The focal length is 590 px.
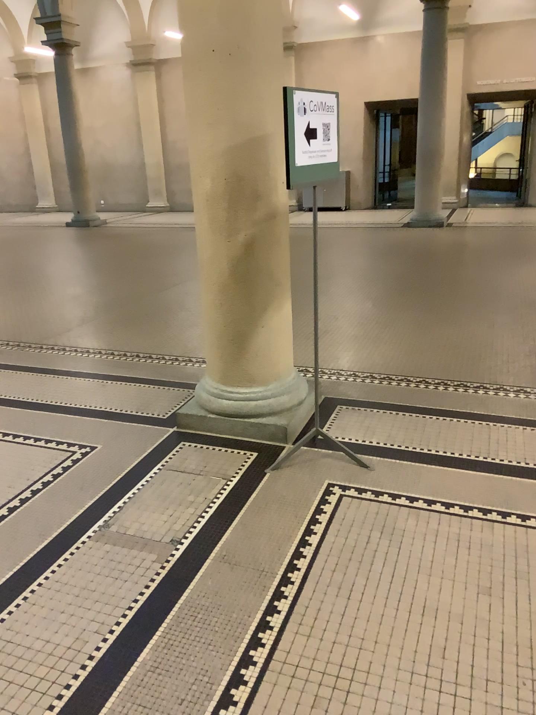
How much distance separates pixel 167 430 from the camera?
11.8ft

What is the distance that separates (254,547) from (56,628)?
81 cm

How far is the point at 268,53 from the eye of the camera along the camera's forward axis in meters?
3.02

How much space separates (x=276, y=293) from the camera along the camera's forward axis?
3381 mm

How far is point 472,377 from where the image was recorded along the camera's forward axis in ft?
13.7

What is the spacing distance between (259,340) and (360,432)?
2.60 feet

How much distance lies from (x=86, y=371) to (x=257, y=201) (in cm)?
215

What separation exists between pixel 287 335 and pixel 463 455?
1201 mm

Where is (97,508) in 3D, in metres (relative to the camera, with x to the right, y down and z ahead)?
(-0.80, 0.75, 2.81)

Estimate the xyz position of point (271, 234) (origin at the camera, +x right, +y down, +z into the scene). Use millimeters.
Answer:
(22, -636, 3277)

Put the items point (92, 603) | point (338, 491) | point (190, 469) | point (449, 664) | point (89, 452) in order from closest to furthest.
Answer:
point (449, 664), point (92, 603), point (338, 491), point (190, 469), point (89, 452)

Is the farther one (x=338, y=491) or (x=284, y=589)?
(x=338, y=491)

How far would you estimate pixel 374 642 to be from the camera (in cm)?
198

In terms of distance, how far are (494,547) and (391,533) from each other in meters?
0.41

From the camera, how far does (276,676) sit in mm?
1883

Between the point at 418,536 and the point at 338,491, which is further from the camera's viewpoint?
the point at 338,491

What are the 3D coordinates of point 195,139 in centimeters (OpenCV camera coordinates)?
(-38, -110, 312)

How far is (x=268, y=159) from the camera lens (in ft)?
10.4

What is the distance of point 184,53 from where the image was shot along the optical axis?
117 inches

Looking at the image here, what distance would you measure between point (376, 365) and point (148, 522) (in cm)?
231

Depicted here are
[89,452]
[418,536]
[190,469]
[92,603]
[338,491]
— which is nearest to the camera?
[92,603]

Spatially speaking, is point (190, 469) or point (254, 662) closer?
point (254, 662)

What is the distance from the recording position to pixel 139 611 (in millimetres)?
2145
